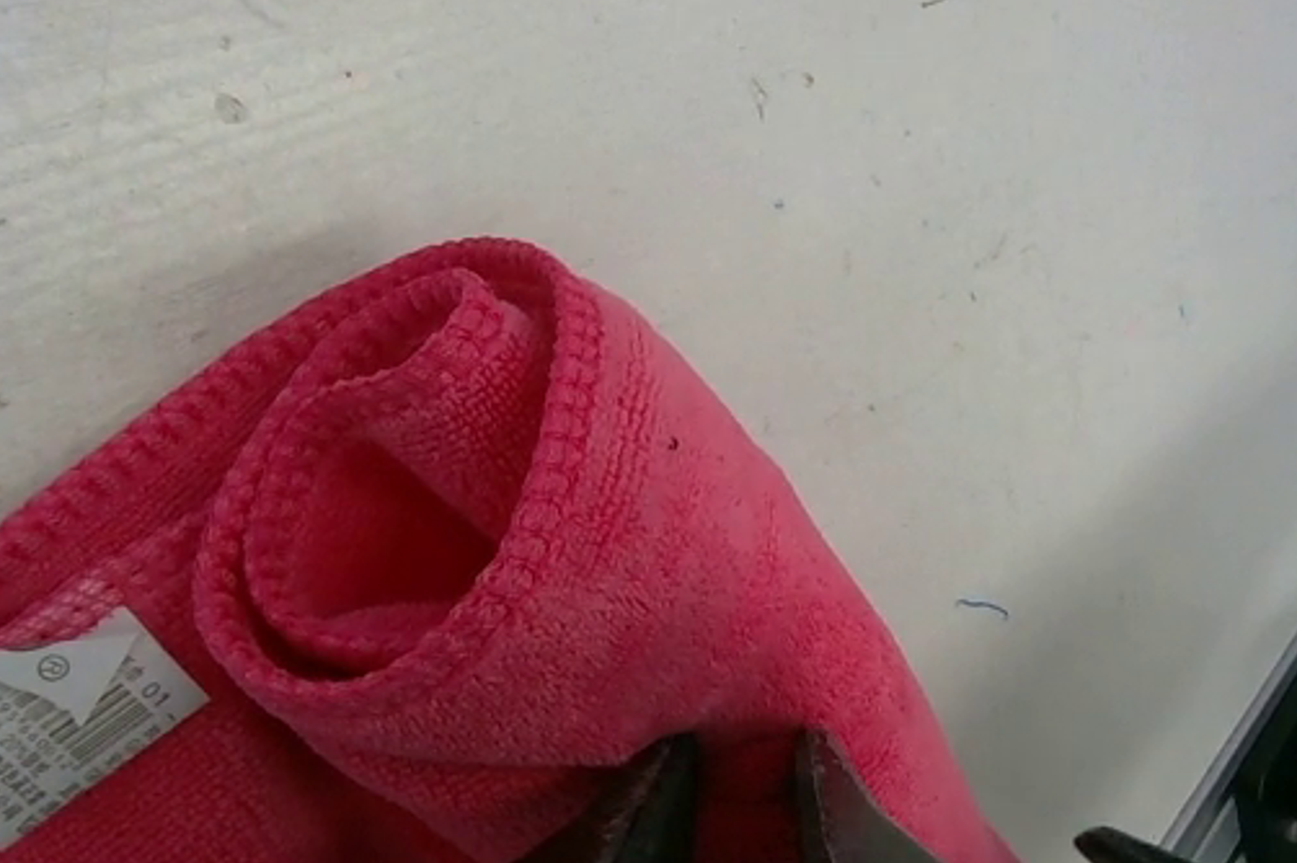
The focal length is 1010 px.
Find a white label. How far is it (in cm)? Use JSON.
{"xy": [50, 717], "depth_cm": 11.5}
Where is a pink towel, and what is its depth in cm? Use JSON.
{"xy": [453, 536], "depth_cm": 12.8}
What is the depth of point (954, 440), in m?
0.247
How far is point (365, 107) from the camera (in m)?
0.144
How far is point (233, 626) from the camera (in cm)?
11.4
